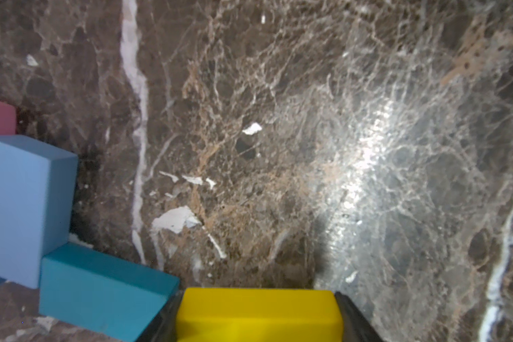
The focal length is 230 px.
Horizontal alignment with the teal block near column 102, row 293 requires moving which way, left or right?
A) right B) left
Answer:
B
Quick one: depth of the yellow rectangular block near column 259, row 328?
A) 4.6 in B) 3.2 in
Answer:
B
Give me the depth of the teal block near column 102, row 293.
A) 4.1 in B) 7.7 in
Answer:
A
